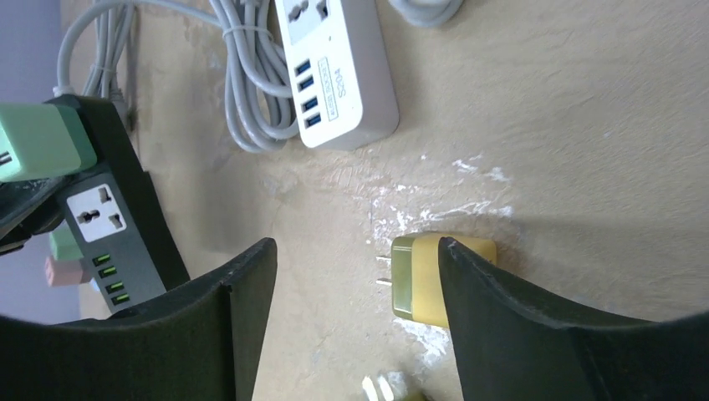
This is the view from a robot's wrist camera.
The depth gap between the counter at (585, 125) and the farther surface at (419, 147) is 5.0 cm.
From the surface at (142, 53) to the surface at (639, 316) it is 50.9 cm.
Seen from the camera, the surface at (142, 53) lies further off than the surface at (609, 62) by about 28.0 cm.
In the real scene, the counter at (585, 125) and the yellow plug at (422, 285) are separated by 9.6 cm, point to point.
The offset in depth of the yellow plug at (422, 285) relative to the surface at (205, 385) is 8.7 cm.
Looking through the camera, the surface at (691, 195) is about 12.7 cm away.
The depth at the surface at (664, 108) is 13.0 cm.
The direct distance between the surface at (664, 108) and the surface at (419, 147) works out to 10.3 cm.
